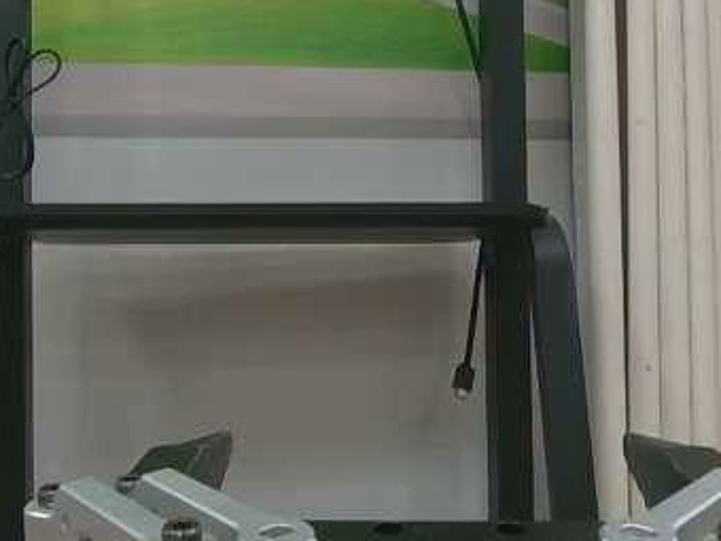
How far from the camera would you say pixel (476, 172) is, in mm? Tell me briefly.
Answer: Pixel (476, 172) sits 1015 millimeters from the camera.
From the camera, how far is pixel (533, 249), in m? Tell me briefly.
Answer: The range from the camera to pixel (533, 249) is 0.781 meters.
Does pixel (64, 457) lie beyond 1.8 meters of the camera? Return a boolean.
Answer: false
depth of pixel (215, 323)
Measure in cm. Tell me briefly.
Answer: Looking through the camera, pixel (215, 323) is about 97.6 centimeters away.
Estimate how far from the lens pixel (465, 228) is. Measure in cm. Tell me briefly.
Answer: The depth of pixel (465, 228) is 73.9 centimeters.
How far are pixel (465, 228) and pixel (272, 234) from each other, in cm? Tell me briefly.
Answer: The segment joining pixel (465, 228) and pixel (272, 234) has a length of 17.9 centimeters.
